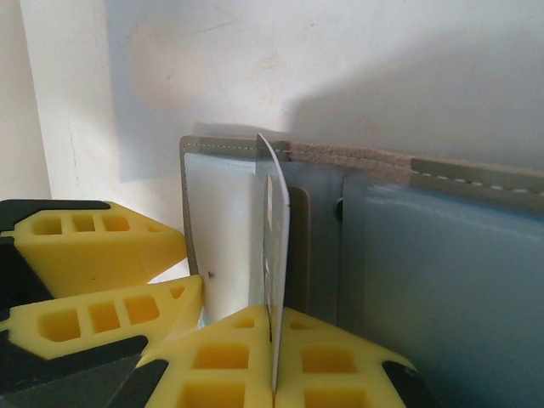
> The point at <189, 313> and the point at <128, 145>: which one is nearer to the camera?
[A] the point at <128, 145>
[B] the point at <189, 313>
B
> The point at <99, 319> and the point at <401, 343>: which one is nearer to the camera?
[A] the point at <99, 319>
[B] the point at <401, 343>
B
> The point at <262, 158> and the point at <371, 82>: which one is nearer to the camera?
[A] the point at <262, 158>
[B] the point at <371, 82>
B
> Could you estimate how far the point at <525, 371> is from the camera?
[A] 10.9cm
[B] 5.1cm
[C] 49.8cm
[D] 23.3cm
B
